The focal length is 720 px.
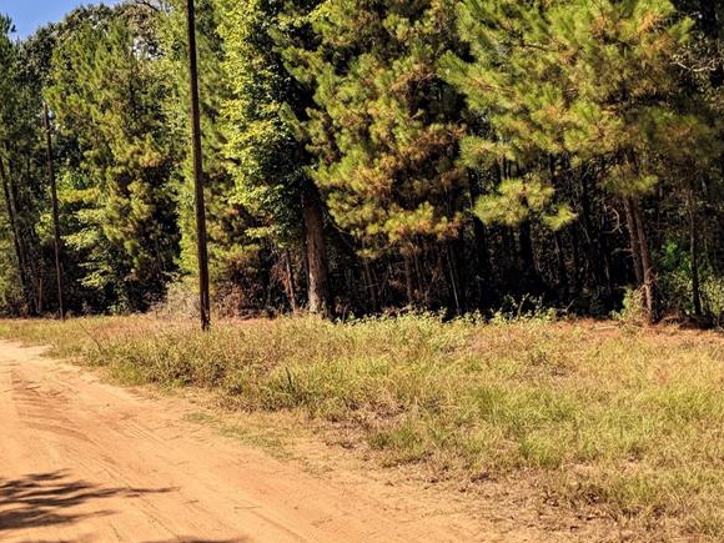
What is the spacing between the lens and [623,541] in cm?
512

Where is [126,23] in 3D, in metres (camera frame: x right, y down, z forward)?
(-12.49, -13.17, 37.62)

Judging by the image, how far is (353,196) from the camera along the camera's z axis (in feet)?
66.1

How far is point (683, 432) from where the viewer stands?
23.8 feet

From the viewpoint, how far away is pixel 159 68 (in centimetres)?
3142

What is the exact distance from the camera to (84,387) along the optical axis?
13.2 m

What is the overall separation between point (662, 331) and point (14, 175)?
125 ft

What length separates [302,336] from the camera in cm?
1387

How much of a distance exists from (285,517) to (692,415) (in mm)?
4689

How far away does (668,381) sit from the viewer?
9.57m

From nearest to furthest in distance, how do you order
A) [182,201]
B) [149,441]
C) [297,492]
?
[297,492]
[149,441]
[182,201]

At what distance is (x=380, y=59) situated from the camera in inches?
761

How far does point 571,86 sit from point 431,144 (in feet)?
15.0

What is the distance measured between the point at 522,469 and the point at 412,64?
14052 mm

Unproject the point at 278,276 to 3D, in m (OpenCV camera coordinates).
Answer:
(-3.18, 0.18, 27.34)

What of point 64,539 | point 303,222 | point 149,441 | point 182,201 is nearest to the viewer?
point 64,539

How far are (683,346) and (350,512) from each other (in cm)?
965

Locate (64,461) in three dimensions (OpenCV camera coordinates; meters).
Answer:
(-3.26, 2.07, 7.82)

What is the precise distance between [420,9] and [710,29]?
23.9 ft

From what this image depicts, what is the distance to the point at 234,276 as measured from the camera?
28.2m

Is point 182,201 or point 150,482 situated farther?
point 182,201

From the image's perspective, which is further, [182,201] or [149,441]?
[182,201]
